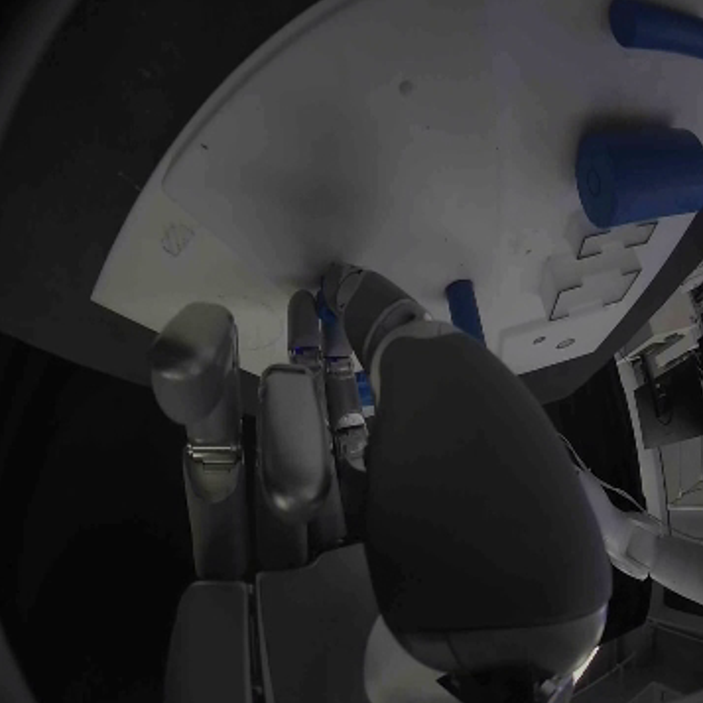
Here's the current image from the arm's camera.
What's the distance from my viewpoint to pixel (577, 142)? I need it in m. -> 0.073m
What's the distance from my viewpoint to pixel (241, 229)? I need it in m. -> 0.095m
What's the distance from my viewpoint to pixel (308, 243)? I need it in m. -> 0.106m
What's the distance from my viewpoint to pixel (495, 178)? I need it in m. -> 0.082m
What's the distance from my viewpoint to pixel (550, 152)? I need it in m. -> 0.081m
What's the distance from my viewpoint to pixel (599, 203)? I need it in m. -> 0.070m
